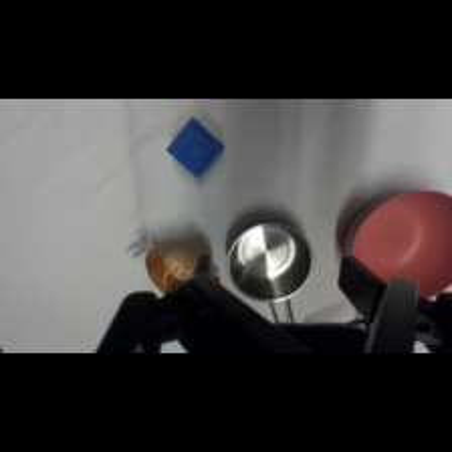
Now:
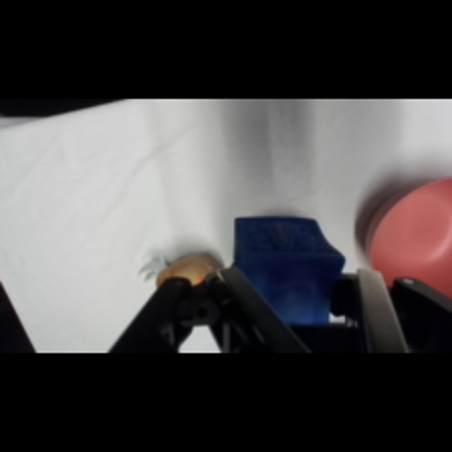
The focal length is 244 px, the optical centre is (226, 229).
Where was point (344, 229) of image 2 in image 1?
[326, 229]
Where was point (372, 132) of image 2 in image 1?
[360, 144]
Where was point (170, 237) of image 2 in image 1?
[162, 218]
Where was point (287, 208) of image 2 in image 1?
[278, 204]
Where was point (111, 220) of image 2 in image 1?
[103, 195]
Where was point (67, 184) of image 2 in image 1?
[61, 151]
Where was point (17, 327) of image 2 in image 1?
out of view
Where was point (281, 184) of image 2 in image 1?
[276, 180]
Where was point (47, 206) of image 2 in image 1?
[34, 171]
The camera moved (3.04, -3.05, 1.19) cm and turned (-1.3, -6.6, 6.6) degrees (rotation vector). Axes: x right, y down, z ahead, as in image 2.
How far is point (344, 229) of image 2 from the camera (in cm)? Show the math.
In image 1: (326, 229)
Lens distortion: small
With the camera's turn undone = (326, 229) rotated by (1.3, 6.6, -6.6) degrees = (360, 209)
Disparity in y = 209 - 229 = -20 px
Pixels from centre = 209 - 229 = -20 px
Depth = (focal length × move down - pixels from centre × move ahead) / disparity = (244 × (-3.05) - (-20) × 1.19) / (-20) = (-744.2 - (-23.8)) / (-20) = -720.4 / (-20) = 36.0 cm
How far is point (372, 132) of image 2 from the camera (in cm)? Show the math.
In image 1: (360, 144)
Lens distortion: small
With the camera's turn undone = (360, 144) rotated by (1.3, 6.6, -6.6) degrees = (388, 113)
Disparity in y = 113 - 132 = -19 px
Pixels from centre = 113 - 229 = -116 px
Depth = (focal length × move down - pixels from centre × move ahead) / disparity = (244 × (-3.05) - (-116) × 1.19) / (-19) = (-744.2 - (-138.04)) / (-19) = -606.16 / (-19) = 31.9 cm
